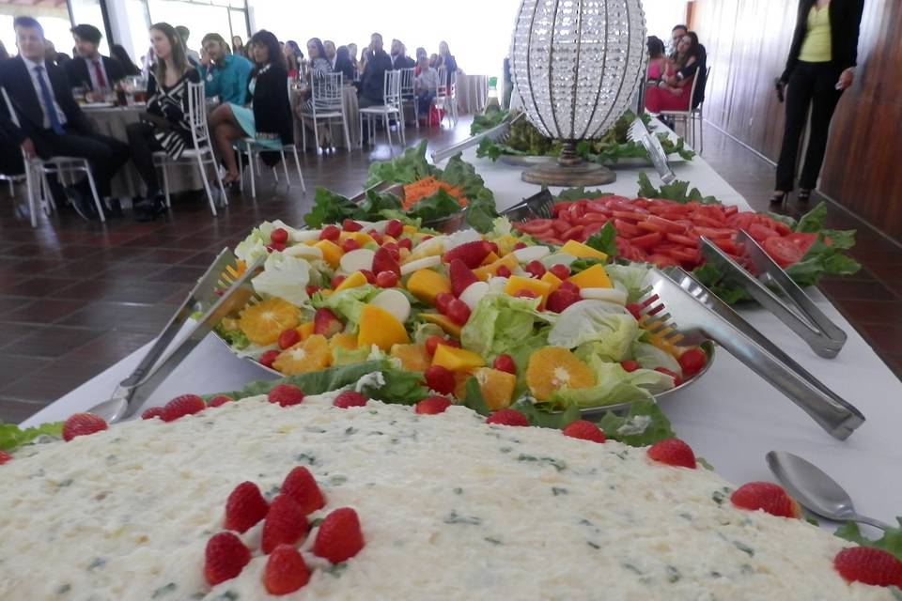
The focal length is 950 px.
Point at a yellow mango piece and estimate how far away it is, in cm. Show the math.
Location: (380, 329)
Endpoints: (360, 319), (409, 341)
Span in pixels = √((409 - 360)² + (341 - 319)²) = 54 px
Real span ≈ 4.5 cm
Distance = focal length × real span / span in pixels = 950 × 4.5 / 54 = 79.2 cm
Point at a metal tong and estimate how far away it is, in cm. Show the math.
Location: (739, 345)
Endpoints: (649, 275), (858, 425)
Span in pixels = √((858 - 649)² + (425 - 275)²) = 257 px
Real span ≈ 21.2 cm
Distance = focal length × real span / span in pixels = 950 × 21.2 / 257 = 78.4 cm
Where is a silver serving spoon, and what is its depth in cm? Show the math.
Location: (816, 489)
Endpoints: (767, 455), (887, 529)
Span in pixels = √((887 - 767)² + (529 - 455)²) = 141 px
Real span ≈ 9.9 cm
Distance = focal length × real span / span in pixels = 950 × 9.9 / 141 = 66.7 cm
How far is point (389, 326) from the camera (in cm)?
80.4
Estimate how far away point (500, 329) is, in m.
0.80
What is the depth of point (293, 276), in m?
0.87
